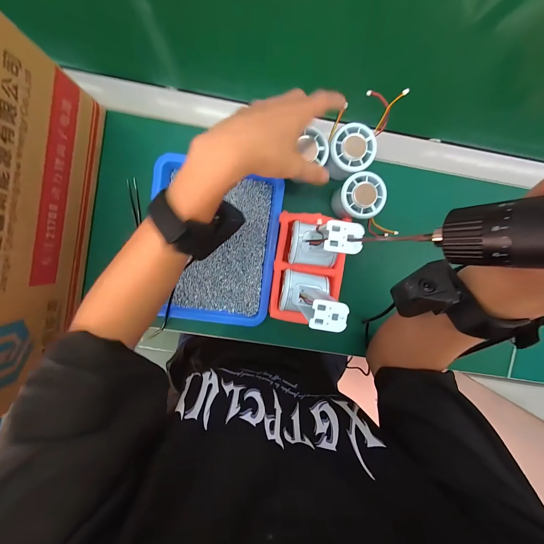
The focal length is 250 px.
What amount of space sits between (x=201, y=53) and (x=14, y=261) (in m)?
0.836

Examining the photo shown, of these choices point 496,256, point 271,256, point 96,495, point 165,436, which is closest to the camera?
point 496,256

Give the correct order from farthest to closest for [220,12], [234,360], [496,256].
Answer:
[220,12], [234,360], [496,256]

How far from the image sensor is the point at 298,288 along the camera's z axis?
313 mm

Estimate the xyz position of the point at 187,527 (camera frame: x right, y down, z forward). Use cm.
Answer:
(-5.7, 17.2, 17.1)

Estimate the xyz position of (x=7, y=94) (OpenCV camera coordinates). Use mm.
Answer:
(-229, -154, 220)

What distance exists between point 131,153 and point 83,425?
1.174ft

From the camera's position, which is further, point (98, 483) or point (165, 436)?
point (165, 436)

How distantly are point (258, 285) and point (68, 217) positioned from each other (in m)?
0.253

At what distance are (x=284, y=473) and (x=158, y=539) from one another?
118mm

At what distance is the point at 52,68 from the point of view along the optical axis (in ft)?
0.849

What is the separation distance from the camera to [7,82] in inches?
8.59

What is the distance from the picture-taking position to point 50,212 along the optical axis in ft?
0.941

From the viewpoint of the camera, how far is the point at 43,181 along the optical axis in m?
0.271

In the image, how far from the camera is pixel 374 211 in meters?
0.321

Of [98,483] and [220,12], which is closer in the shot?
[98,483]

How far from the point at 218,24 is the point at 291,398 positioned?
0.999 metres

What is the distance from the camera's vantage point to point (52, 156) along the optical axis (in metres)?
0.277

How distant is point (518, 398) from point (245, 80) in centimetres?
105.4

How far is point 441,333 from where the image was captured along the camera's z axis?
0.848 ft

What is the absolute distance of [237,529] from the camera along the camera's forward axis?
18.3 cm

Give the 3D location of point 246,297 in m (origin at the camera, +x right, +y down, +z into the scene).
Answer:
(-0.036, 0.036, 0.366)

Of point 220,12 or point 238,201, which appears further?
point 220,12
